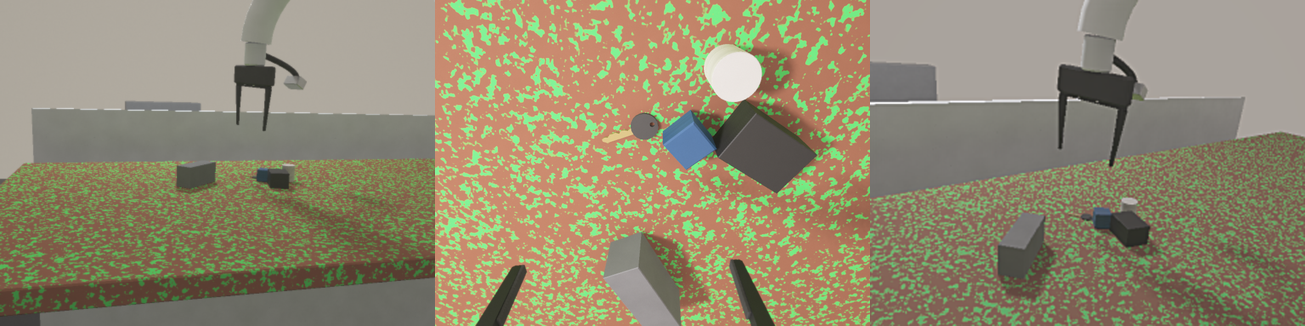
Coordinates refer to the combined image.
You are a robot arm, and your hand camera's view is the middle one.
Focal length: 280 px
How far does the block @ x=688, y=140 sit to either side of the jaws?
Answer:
Right: 4.0 centimeters.
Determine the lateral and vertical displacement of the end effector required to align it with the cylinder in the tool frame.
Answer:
Right: 6.2 centimeters and up: 7.3 centimeters.
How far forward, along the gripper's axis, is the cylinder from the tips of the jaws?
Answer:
8.0 centimeters.
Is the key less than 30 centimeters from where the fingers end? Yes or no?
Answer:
Yes.
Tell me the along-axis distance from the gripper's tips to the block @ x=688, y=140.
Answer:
9.1 centimeters.
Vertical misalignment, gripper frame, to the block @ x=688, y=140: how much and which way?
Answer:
Up: 2.3 centimeters.
